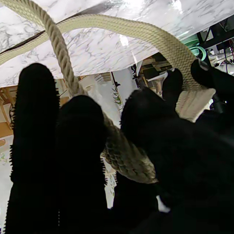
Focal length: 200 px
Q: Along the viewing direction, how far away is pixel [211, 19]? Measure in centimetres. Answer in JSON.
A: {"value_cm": 68.3}
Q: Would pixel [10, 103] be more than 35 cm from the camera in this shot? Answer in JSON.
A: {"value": true}
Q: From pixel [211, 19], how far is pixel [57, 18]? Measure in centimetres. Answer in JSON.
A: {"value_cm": 55.7}
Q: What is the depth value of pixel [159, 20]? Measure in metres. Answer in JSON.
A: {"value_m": 0.502}
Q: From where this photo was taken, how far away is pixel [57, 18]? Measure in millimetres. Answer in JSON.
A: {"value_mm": 298}
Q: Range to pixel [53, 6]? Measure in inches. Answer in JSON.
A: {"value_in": 10.4}
